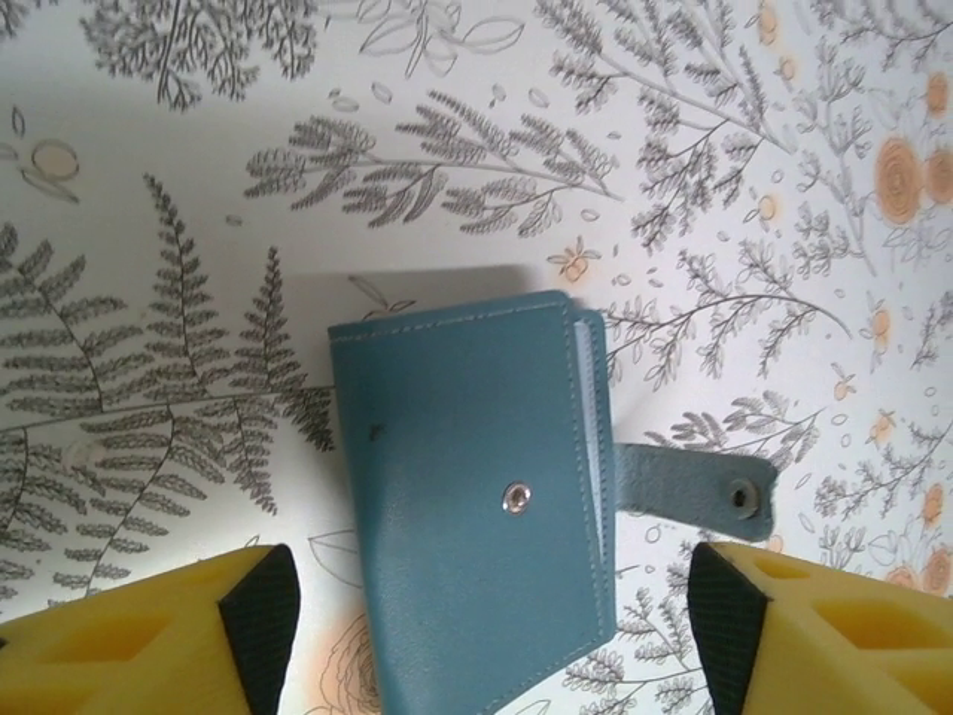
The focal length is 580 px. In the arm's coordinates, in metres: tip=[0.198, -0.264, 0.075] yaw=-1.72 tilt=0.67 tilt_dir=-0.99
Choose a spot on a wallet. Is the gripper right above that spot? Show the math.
Wallet: at (462, 492)
Where the gripper would land: (394, 508)
Error right in the picture ≈ 0.018 m
Error up in the picture ≈ 0.001 m
Picture right, in the arm's axes = (cos(yaw), sin(yaw)) = (cos(-1.72), sin(-1.72)) = (-0.149, -0.989)
Picture up, in the arm's axes = (-sin(yaw), cos(yaw)) = (0.989, -0.149)
Move = error right · picture right + error up · picture up = 0.018 · (-0.149, -0.989) + 0.001 · (0.989, -0.149) = (-0.002, -0.018) m
Goal = tip + move = (0.198, -0.264) + (-0.002, -0.018) = (0.196, -0.282) m
Distance to move = √((-0.002)² + (-0.018)²) = 0.018 m
Lined up (within 0.02 m)? 0.018 < 0.02, so yes
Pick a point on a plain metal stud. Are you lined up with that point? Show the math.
Plain metal stud: at (517, 498)
Where the gripper would land: (394, 508)
Error right in the picture ≈ 0.035 m
Error up in the picture ≈ -0.003 m
Picture right, in the arm's axes = (cos(yaw), sin(yaw)) = (cos(-1.72), sin(-1.72)) = (-0.149, -0.989)
Picture up, in the arm's axes = (-sin(yaw), cos(yaw)) = (0.989, -0.149)
Move = error right · picture right + error up · picture up = 0.035 · (-0.149, -0.989) + (-0.003) · (0.989, -0.149) = (-0.008, -0.034) m
Goal = tip + move = (0.198, -0.264) + (-0.008, -0.034) = (0.190, -0.298) m
Distance to move = √((-0.008)² + (-0.034)²) = 0.035 m
Lined up (within 0.02 m)? 0.035 ≥ 0.02, so no
